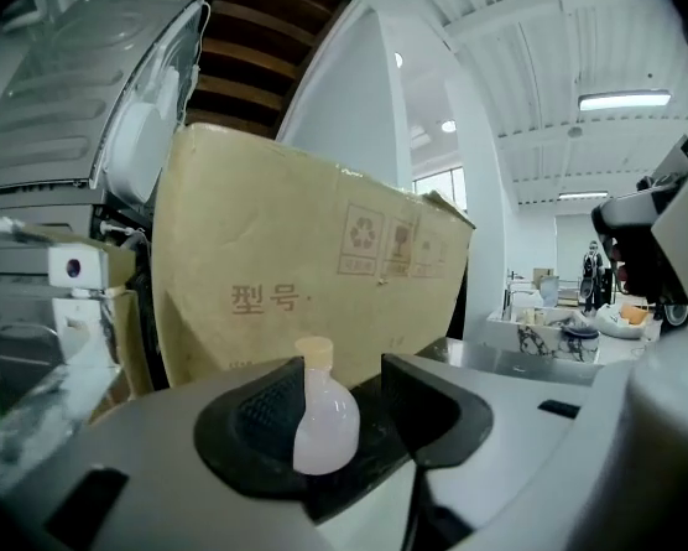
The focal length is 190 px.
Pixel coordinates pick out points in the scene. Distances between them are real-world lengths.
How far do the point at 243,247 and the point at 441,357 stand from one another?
1.192 ft

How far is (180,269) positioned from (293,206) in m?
0.104

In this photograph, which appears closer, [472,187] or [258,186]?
[258,186]

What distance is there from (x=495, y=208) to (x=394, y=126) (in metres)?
0.900

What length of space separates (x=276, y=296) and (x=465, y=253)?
0.411m

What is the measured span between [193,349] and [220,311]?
4.5cm

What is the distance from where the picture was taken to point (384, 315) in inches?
9.74

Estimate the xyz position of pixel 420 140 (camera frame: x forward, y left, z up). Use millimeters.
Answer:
(3476, -1732, 3025)

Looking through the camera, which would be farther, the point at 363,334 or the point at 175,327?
the point at 363,334

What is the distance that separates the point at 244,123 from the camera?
1.150m

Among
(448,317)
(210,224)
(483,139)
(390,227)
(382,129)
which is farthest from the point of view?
(483,139)

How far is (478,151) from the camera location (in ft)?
3.331

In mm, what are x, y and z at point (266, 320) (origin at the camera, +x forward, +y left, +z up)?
(158, 69, -40)

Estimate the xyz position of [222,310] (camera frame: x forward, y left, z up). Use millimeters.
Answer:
(135, 99, -29)

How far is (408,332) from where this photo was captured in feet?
0.975

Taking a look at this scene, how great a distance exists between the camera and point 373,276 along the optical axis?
0.219m

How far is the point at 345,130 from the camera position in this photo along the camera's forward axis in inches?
31.97

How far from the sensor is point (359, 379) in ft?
0.826

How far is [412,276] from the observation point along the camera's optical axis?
26.5 centimetres

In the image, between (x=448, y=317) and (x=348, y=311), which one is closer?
(x=348, y=311)

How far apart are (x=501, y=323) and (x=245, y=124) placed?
2.109 meters

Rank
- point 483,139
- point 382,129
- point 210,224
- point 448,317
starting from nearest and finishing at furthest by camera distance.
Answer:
point 210,224, point 448,317, point 382,129, point 483,139

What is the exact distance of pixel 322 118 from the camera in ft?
3.245
